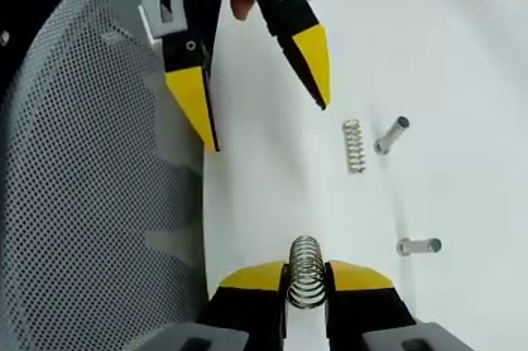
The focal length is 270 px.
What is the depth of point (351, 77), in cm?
29.5
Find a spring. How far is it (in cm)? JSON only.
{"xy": [353, 133], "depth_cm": 26.4}
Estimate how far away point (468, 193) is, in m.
0.246
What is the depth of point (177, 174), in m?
0.255
